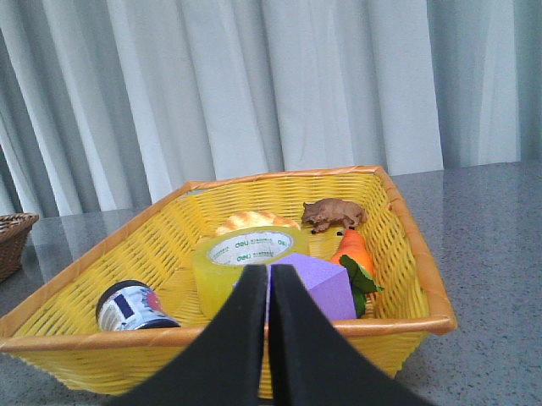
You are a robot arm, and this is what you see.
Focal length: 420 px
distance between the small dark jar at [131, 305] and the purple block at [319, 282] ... 141mm
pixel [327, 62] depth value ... 703mm
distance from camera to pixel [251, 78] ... 730mm
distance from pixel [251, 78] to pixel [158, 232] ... 363mm
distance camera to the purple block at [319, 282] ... 275mm
